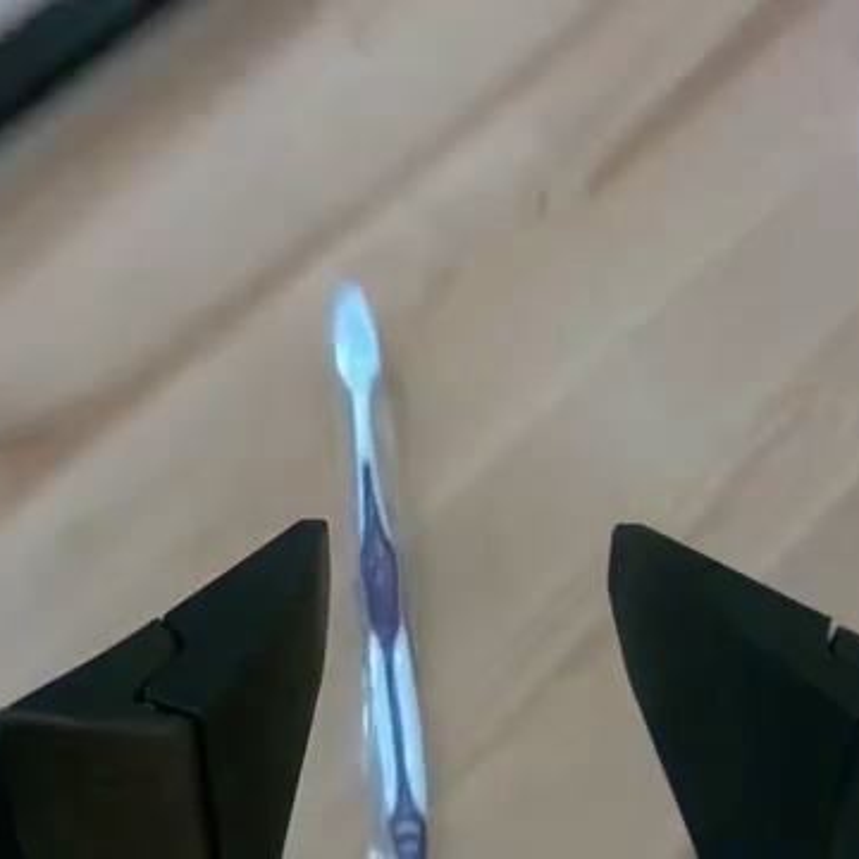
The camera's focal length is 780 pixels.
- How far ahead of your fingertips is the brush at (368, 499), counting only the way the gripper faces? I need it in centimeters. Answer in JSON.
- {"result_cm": 13.3}
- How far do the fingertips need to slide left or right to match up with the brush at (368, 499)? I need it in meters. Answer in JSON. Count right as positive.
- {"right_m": -0.022}
